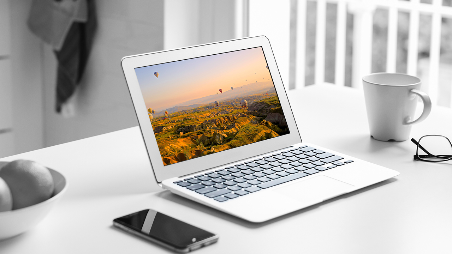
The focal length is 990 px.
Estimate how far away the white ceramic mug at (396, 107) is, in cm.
160.0
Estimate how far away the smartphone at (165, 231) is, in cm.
130.9
